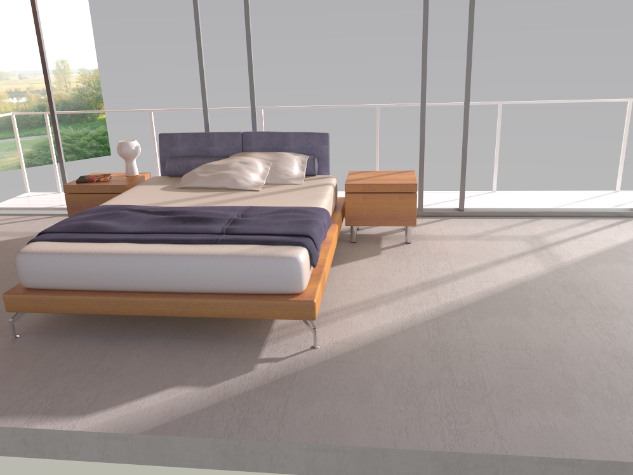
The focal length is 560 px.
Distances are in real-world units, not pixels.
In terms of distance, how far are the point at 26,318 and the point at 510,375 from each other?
3.14m

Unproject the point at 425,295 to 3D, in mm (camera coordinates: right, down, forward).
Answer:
(776, 413, 4003)

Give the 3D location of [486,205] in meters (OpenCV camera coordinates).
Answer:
(1.79, -0.34, 5.94)

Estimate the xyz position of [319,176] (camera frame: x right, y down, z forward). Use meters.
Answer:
(0.03, -0.57, 5.24)

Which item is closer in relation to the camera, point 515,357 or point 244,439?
point 244,439

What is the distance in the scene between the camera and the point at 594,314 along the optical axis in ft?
12.0

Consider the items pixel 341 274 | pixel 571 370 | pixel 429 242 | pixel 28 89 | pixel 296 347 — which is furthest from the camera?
pixel 28 89

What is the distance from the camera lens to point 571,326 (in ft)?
11.5

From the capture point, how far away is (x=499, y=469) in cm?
244

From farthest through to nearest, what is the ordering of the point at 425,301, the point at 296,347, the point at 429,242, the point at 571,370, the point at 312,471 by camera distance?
the point at 429,242 → the point at 425,301 → the point at 296,347 → the point at 571,370 → the point at 312,471

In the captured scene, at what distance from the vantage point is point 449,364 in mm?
3123

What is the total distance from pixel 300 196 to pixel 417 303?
51.5 inches

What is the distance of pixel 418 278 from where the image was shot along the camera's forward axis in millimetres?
4305

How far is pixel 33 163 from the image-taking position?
885 inches

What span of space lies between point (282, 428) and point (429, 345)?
3.63ft

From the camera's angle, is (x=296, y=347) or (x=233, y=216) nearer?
(x=296, y=347)

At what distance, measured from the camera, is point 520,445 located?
97.3 inches

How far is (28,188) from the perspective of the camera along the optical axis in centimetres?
718

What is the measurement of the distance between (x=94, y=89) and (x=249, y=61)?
66.8 ft

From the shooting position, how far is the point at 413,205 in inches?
193

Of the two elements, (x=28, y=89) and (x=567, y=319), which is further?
(x=28, y=89)

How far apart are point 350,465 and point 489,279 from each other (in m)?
2.17

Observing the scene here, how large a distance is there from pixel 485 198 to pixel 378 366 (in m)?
3.62
